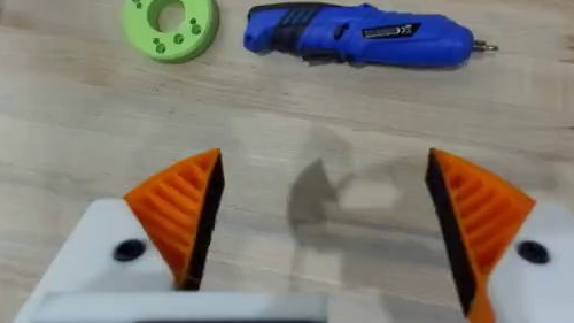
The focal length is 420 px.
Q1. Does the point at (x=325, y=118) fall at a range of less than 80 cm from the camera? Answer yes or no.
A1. Yes.

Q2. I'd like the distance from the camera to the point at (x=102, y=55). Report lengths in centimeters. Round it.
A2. 44

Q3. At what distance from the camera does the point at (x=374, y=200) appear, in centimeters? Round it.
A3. 39

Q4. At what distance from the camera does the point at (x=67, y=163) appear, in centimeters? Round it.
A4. 44

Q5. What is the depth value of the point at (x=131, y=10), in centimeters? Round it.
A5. 41

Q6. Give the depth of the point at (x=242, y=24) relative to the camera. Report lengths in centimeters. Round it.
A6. 41

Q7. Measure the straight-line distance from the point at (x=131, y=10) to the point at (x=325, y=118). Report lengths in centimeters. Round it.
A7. 22

